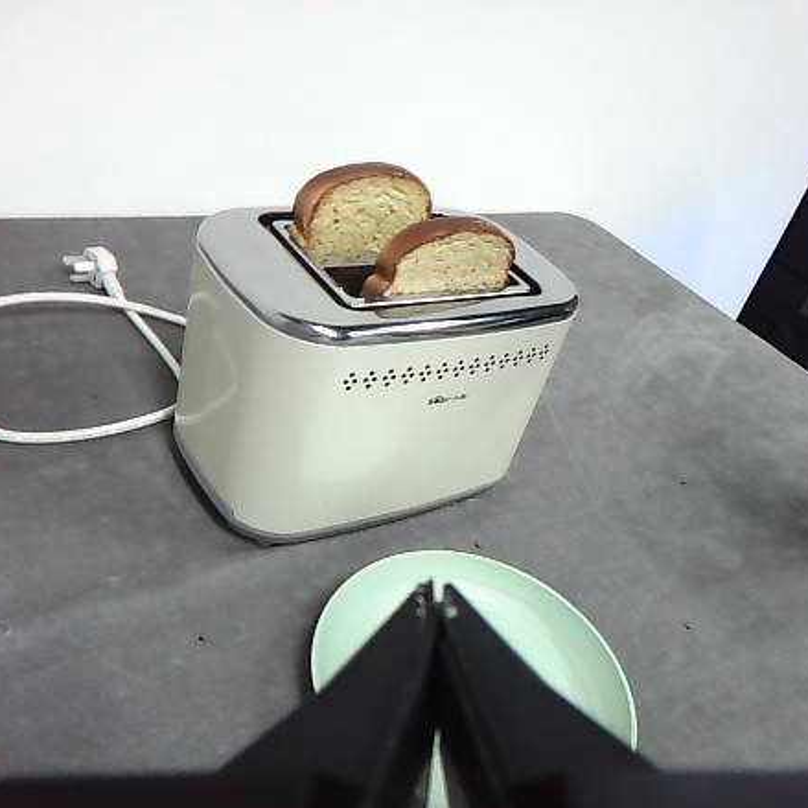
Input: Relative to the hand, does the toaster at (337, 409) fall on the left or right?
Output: left
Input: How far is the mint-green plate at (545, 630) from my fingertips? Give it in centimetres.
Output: 43.9 centimetres
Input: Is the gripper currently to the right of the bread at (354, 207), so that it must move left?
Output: yes
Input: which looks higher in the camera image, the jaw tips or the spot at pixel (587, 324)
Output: the spot at pixel (587, 324)
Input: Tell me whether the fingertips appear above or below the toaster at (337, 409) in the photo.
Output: below
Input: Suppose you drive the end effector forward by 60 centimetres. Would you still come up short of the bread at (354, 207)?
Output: no
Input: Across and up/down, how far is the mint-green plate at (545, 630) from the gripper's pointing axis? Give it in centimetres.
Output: 7.4 centimetres right / 23.9 centimetres down
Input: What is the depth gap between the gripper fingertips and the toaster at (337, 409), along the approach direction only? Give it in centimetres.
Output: 35.1 centimetres
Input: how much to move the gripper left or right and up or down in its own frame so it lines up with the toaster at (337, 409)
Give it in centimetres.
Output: 5.7 centimetres left / 8.2 centimetres down
